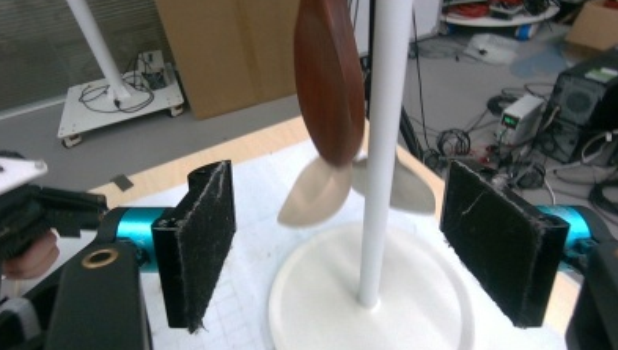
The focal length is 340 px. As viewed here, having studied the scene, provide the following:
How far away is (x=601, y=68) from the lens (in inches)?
49.52

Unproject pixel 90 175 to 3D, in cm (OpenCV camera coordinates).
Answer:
(-104.1, 0.0, 160.3)

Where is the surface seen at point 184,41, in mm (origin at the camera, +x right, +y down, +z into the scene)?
(-608, -654, 1647)

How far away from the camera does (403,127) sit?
4.742ft

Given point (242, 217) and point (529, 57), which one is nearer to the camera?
point (242, 217)

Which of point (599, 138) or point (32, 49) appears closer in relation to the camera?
point (599, 138)

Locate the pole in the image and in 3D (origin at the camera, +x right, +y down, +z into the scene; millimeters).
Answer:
(379,154), at (46, -13, 225)

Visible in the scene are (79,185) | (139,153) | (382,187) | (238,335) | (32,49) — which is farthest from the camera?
(32,49)

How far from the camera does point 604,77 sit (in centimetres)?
120.7

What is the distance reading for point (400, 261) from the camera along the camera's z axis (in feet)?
1.274

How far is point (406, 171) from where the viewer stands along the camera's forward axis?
0.916 ft

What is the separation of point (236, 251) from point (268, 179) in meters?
0.135

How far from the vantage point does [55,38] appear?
2.025m

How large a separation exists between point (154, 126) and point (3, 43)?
3.436ft

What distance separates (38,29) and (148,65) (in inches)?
25.97

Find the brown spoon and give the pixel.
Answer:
(329, 77)

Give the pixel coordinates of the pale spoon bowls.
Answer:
[316,195]

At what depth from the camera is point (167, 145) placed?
173.2 cm

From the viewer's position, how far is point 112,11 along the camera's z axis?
200.1 centimetres

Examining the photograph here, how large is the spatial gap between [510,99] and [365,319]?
1.841 m
